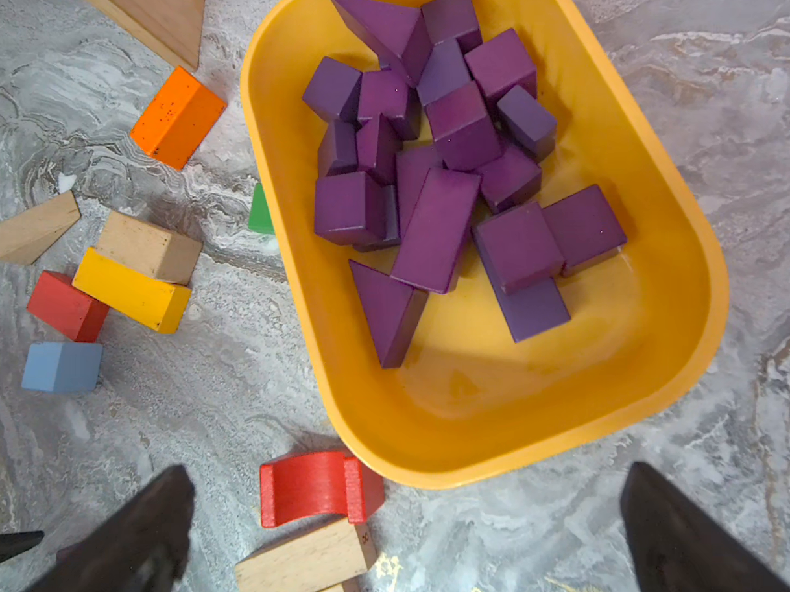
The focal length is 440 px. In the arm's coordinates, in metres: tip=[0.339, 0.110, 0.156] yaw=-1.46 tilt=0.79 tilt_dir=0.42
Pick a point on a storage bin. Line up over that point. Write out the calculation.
Storage bin: at (518, 439)
Going straight down, the gripper lands at: (474, 431)
Gap right in the image ≈ 0.021 m
Gap up in the image ≈ 0.001 m
Image right, in the arm's axes = (cos(yaw), sin(yaw)) = (cos(-1.46), sin(-1.46)) = (0.111, -0.994)
Image up, in the arm's axes = (-sin(yaw), cos(yaw)) = (0.994, 0.111)
Move = gap right * image right + gap up * image up = 0.021 * (0.111, -0.994) + 0.001 * (0.994, 0.111) = (0.003, -0.021) m
New position = tip + move = (0.339, 0.110) + (0.003, -0.021) = (0.342, 0.089) m
Length of the move = sqrt(0.003^2 + (-0.021)^2) = 0.021 m
Lined up already (within 0.02 m)? 0.021 >= 0.02, so no
